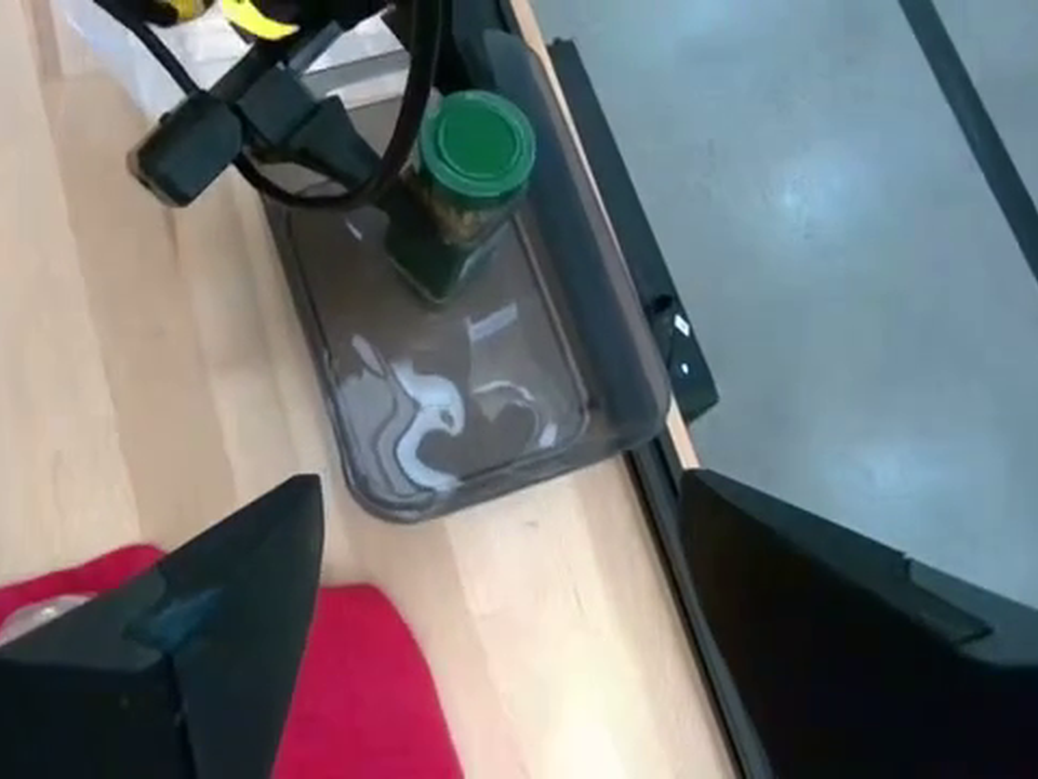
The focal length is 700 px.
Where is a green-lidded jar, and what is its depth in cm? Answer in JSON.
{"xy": [476, 150], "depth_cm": 27.0}
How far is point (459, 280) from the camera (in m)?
0.36
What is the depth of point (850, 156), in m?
1.44
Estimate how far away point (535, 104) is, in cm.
32.0
